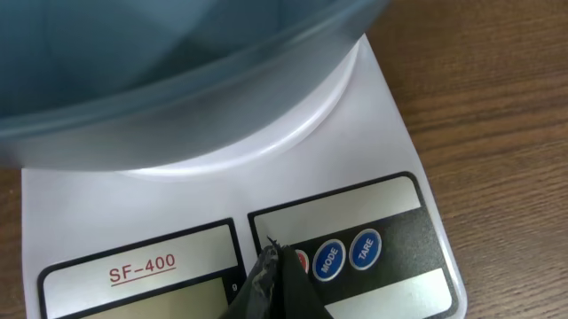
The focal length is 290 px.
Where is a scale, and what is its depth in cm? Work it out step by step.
Pixel: (145, 239)
Edges: (22, 181), (425, 177)
Span in the image = √((425 - 22)² + (181 - 177)²) = 403 px
Real span ≈ 15.8 cm
Depth = focal length × real span / span in the image = 290 × 15.8 / 403 = 11.4 cm
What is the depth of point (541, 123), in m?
0.15
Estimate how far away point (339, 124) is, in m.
0.12
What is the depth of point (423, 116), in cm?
15.0
